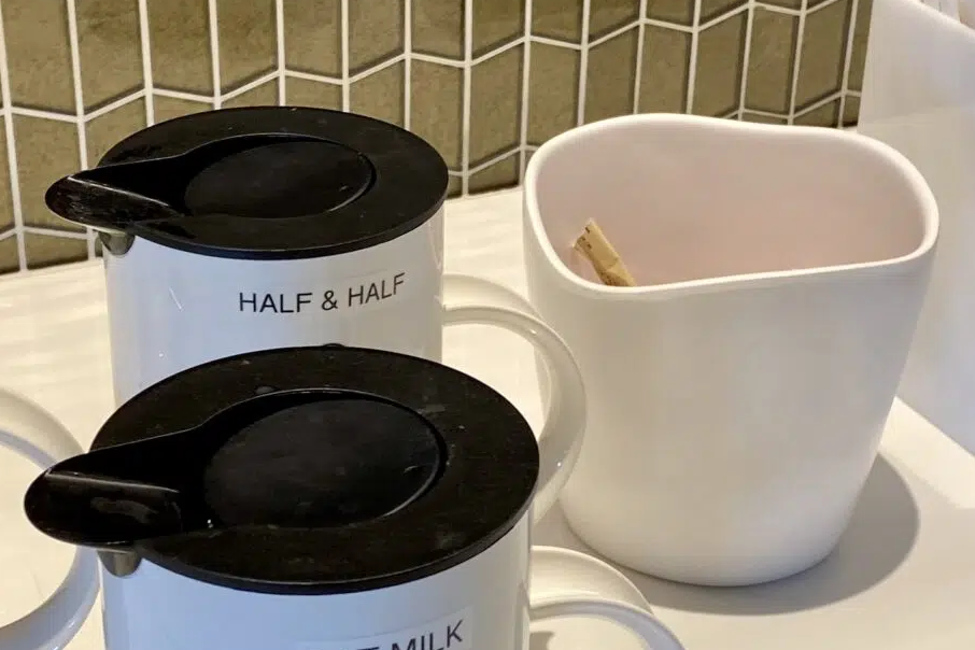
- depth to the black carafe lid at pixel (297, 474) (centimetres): 68.1
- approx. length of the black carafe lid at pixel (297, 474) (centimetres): 12.1
